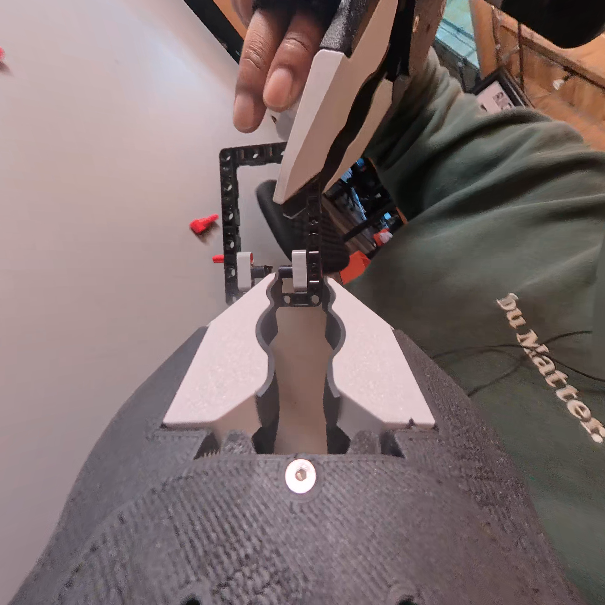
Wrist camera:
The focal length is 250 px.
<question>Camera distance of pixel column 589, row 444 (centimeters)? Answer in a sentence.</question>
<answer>Along the camera's viewing axis, pixel column 589, row 444 is 18.3 centimeters out.</answer>
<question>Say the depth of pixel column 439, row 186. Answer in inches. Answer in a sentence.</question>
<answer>In camera coordinates, pixel column 439, row 186 has a depth of 13.0 inches.</answer>
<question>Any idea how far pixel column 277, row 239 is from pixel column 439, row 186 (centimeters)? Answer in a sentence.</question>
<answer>The segment joining pixel column 277, row 239 and pixel column 439, row 186 has a length of 22.7 centimeters.</answer>
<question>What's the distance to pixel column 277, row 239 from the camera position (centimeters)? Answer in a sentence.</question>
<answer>From where the picture was taken, pixel column 277, row 239 is about 28.0 centimeters away.</answer>
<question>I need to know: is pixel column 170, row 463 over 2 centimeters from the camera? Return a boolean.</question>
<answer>true</answer>
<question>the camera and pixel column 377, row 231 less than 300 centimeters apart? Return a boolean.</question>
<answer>false</answer>
